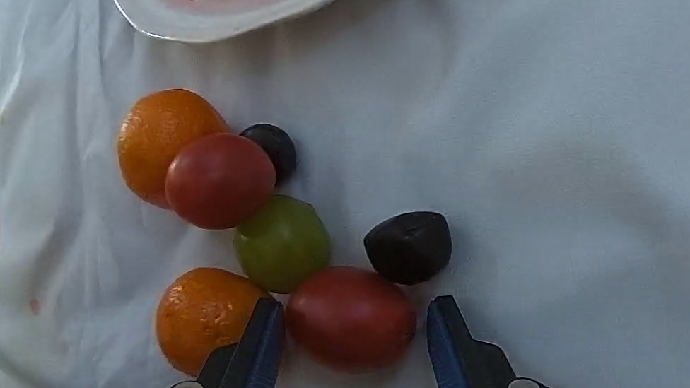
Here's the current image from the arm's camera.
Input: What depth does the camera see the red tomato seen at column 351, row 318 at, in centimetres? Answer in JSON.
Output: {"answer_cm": 11.4}
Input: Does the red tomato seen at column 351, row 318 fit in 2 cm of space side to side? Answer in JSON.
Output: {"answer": false}
